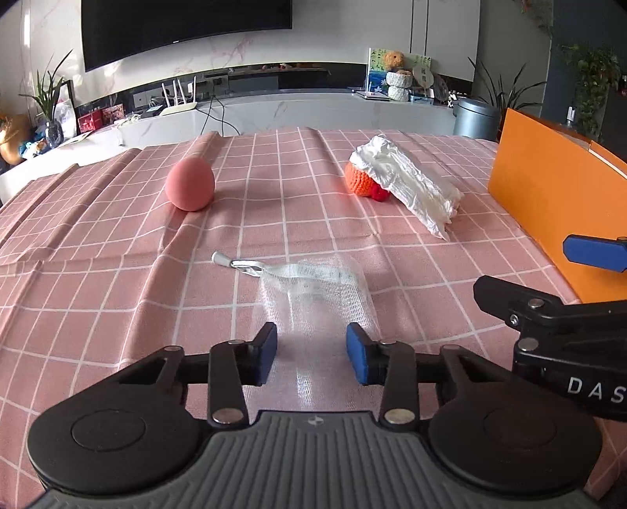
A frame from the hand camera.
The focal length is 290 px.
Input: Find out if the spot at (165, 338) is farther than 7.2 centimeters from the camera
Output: yes
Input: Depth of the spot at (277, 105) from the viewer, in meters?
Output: 1.264 meters
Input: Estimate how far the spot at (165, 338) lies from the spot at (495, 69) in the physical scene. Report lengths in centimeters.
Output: 223.0 centimeters
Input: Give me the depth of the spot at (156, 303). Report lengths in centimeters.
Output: 17.9 centimeters
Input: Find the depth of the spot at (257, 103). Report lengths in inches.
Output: 49.0 inches
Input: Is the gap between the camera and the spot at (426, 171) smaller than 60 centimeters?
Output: yes
